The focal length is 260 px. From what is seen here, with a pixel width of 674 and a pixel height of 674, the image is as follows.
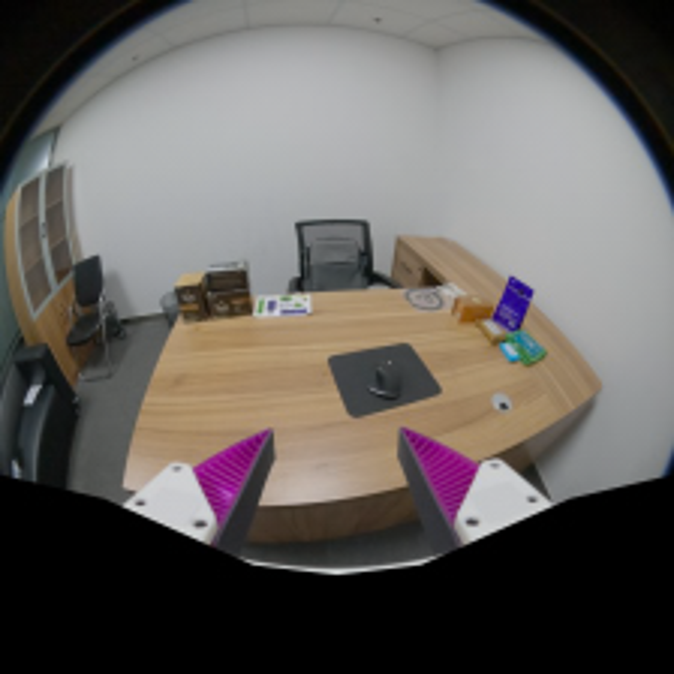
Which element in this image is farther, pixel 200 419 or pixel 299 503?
pixel 200 419

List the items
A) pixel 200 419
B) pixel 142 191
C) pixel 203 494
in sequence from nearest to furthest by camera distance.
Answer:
1. pixel 203 494
2. pixel 200 419
3. pixel 142 191

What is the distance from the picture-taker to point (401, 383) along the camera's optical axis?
646 millimetres

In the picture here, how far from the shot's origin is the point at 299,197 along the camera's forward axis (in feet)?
5.615

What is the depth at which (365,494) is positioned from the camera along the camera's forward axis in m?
0.426

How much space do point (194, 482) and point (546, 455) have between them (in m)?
1.558

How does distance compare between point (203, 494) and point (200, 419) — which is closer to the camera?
point (203, 494)

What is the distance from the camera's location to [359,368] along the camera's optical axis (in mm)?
686

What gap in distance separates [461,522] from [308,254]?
1.325m

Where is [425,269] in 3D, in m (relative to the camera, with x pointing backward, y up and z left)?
(-1.402, 0.377, -0.500)

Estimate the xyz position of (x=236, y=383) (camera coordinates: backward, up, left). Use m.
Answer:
(-0.622, -0.120, 0.254)

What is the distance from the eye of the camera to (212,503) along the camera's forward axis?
77 mm

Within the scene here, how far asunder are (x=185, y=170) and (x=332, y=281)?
1418 mm

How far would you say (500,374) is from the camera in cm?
68.3

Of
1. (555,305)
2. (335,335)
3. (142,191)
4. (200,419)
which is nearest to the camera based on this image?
(200,419)

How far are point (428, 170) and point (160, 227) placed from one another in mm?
2163

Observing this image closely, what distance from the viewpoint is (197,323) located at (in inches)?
31.91

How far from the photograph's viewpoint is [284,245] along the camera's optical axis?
1920mm

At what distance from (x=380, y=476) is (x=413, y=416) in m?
0.173

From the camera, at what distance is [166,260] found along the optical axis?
5.746ft

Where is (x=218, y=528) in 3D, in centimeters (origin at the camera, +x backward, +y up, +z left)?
(-6.5, -6.7, 4.1)

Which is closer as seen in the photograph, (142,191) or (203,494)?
(203,494)

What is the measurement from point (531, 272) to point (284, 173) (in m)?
1.697
